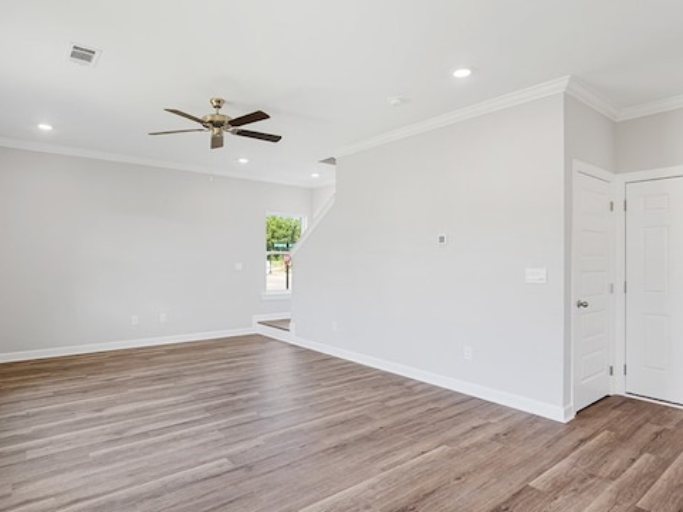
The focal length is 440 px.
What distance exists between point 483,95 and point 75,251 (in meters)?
5.35

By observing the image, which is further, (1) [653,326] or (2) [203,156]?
(2) [203,156]

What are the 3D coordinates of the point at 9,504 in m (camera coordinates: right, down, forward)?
(-1.76, 1.32, 2.25)

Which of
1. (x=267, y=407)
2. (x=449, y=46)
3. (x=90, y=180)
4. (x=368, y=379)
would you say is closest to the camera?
(x=449, y=46)

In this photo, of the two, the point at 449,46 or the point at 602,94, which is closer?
the point at 449,46

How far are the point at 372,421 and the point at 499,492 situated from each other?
1.20 meters

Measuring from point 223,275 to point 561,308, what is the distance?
512 cm

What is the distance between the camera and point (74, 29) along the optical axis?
8.92ft

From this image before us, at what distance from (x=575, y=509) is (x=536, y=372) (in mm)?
1510

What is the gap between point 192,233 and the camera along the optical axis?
22.3ft

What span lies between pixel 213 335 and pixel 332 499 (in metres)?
4.99

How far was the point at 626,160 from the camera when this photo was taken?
4.30 meters

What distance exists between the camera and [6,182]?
17.3 ft

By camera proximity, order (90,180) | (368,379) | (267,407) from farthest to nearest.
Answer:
(90,180)
(368,379)
(267,407)

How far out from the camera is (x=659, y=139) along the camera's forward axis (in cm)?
411

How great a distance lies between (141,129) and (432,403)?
13.9 ft

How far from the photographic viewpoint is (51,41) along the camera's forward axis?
2.88m

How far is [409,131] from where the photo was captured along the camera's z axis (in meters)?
4.85

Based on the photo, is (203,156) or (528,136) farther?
(203,156)

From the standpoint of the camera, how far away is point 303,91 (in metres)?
3.79

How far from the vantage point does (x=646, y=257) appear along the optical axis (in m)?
4.21

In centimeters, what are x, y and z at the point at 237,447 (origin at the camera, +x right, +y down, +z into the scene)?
(-73, 133, 302)

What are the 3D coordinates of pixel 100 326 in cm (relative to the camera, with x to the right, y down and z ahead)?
(-335, 99, 593)
